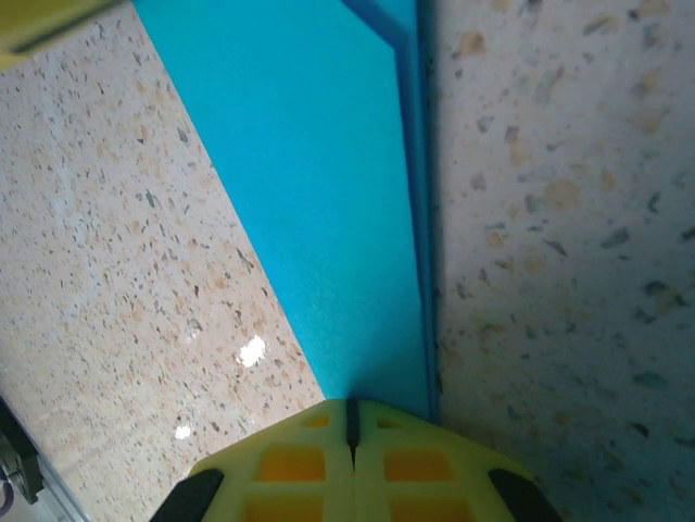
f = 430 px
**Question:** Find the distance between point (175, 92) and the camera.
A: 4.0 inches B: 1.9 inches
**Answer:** A: 4.0 inches

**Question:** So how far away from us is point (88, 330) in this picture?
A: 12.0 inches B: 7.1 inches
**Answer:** B: 7.1 inches

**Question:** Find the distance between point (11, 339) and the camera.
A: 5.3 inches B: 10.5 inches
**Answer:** B: 10.5 inches

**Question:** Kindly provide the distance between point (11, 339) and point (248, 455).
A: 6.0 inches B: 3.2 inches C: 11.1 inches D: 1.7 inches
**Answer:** C: 11.1 inches

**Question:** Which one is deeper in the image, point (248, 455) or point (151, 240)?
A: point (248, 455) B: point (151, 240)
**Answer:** B: point (151, 240)

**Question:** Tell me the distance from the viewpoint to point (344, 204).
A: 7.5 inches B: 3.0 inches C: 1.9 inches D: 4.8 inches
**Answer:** B: 3.0 inches

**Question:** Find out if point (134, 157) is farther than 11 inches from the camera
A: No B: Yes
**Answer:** A: No

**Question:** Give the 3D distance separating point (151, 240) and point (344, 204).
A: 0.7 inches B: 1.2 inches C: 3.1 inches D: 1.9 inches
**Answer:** C: 3.1 inches

